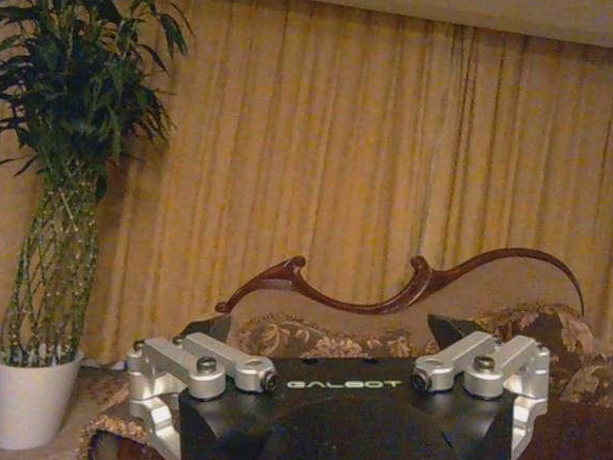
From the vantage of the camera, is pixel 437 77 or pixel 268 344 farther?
pixel 437 77

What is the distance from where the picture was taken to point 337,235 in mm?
2447

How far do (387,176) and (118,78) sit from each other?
1.496m

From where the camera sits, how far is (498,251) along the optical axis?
1.950 m

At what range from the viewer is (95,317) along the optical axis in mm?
2389

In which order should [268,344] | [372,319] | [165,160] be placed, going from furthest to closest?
[165,160], [372,319], [268,344]

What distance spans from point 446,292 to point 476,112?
1.187m

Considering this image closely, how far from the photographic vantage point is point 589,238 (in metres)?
2.477

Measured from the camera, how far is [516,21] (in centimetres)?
227.8

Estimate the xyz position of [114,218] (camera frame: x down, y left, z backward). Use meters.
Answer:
(-0.065, 1.104, -2.386)

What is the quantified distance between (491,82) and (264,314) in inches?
75.31

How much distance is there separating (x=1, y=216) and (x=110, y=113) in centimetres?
122.6

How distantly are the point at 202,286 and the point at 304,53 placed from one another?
58.83 inches

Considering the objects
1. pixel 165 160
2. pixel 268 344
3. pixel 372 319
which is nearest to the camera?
pixel 268 344

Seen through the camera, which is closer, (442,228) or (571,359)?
(571,359)

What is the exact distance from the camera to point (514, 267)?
190.4 cm

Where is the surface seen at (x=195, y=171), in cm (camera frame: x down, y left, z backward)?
(-34.2, 64.3, -241.3)

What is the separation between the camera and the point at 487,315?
1.720m

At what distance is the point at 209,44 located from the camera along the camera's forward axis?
240.0cm

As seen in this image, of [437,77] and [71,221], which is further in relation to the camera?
[437,77]

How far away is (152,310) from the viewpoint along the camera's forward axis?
241.7 cm

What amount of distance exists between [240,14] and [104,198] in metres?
1.325

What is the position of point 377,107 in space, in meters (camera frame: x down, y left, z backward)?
(-0.724, -0.416, -2.427)
